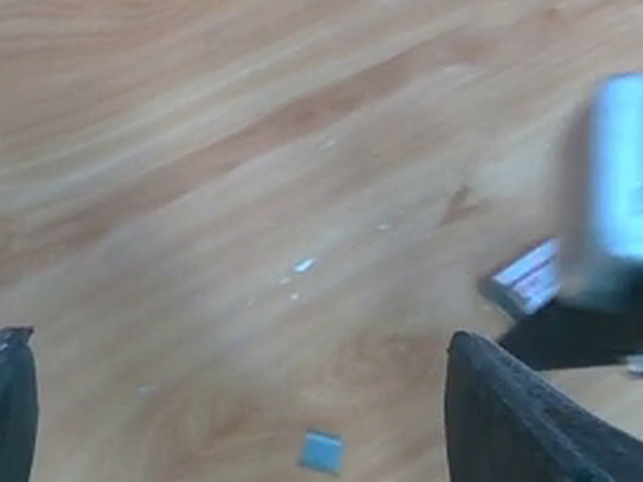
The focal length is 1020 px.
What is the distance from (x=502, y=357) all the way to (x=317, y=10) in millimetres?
328

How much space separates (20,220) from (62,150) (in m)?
0.033

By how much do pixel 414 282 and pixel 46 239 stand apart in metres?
0.148

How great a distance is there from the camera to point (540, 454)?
10.3 cm

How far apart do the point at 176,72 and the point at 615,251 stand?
264 millimetres

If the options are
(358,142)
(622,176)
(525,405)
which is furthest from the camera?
(358,142)

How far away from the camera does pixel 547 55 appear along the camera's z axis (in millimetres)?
473

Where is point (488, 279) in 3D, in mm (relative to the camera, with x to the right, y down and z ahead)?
(67, 16, 423)

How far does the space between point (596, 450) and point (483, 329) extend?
0.326 metres

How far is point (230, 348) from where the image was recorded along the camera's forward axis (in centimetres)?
38.8

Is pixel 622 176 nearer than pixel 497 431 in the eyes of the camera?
No

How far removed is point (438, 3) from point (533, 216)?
10.4cm

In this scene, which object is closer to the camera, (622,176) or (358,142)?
(622,176)

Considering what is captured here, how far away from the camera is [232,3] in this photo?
1.401ft

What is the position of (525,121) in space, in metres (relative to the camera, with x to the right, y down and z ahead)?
(0.089, -0.053, 0.459)

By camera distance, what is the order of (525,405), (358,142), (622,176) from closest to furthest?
(525,405), (622,176), (358,142)

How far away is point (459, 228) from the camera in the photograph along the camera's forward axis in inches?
17.09

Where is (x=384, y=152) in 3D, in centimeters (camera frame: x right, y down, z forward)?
(2.5, -3.7, 43.2)

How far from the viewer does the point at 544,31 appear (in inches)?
18.72

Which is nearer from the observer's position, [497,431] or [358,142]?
[497,431]

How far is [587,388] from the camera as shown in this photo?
1.426 feet

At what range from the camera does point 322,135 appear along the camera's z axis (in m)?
0.425

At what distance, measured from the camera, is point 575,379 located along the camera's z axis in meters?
0.434
